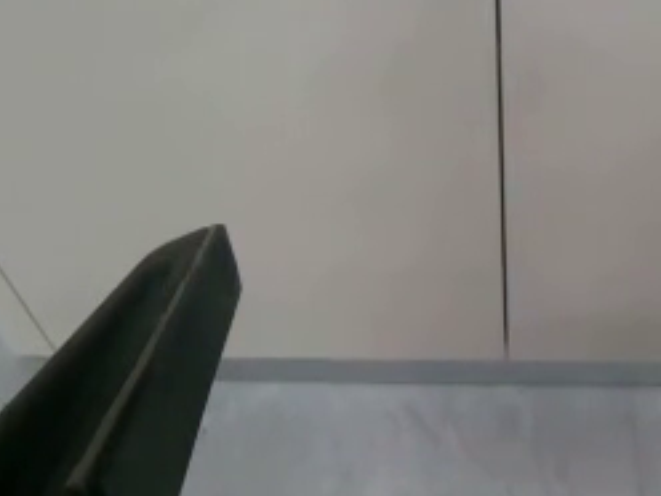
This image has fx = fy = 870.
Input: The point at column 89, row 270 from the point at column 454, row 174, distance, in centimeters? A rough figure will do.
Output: 28
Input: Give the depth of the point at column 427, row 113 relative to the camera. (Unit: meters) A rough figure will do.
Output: 0.54
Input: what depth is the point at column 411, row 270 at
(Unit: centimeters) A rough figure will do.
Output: 64
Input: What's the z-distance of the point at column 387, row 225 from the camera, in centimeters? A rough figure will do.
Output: 61
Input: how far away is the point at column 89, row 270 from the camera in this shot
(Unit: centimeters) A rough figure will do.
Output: 68
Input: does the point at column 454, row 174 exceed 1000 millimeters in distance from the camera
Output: No.
